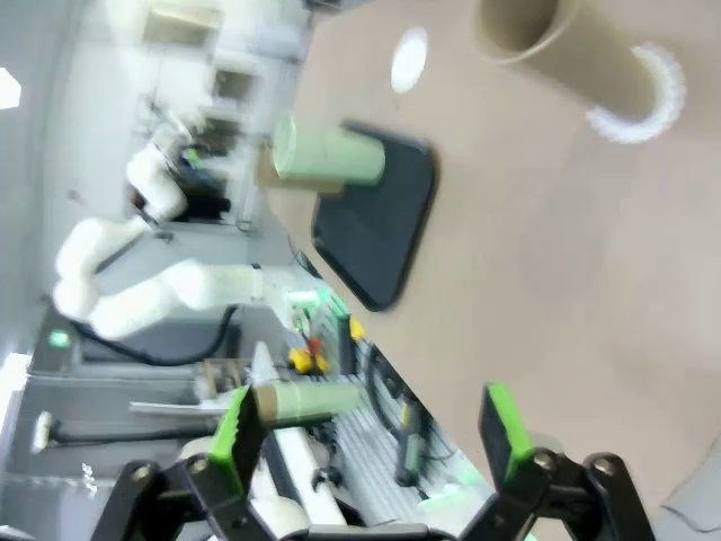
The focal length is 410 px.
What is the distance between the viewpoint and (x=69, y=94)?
2.91 metres

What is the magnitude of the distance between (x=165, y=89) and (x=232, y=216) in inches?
62.22

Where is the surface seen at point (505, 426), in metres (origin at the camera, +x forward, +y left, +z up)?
(0.109, -0.040, -0.042)

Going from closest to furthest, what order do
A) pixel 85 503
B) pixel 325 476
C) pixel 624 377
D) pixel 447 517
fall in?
1. pixel 624 377
2. pixel 447 517
3. pixel 325 476
4. pixel 85 503

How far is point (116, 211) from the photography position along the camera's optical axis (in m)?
3.66

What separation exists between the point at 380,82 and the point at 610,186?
47.8 cm

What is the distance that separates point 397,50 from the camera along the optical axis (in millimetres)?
618

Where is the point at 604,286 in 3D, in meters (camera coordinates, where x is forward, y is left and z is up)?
(0.315, -0.207, -0.005)

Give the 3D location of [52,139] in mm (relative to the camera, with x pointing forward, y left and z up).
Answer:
(3008, 3097, 1402)

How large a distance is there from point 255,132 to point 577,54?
4.29 metres

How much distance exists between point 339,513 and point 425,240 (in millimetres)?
721

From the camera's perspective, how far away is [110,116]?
3235 millimetres

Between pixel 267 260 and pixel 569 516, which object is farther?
pixel 267 260

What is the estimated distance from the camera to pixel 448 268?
496 mm

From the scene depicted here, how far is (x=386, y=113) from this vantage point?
25.00 inches

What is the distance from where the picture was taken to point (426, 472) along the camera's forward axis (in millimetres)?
702

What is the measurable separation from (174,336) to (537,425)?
511.7 centimetres

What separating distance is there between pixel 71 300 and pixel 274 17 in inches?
150.50

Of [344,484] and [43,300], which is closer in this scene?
[344,484]

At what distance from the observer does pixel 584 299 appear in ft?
1.09

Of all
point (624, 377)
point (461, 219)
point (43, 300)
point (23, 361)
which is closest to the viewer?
point (624, 377)

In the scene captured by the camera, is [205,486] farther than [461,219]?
No

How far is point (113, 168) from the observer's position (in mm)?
3463
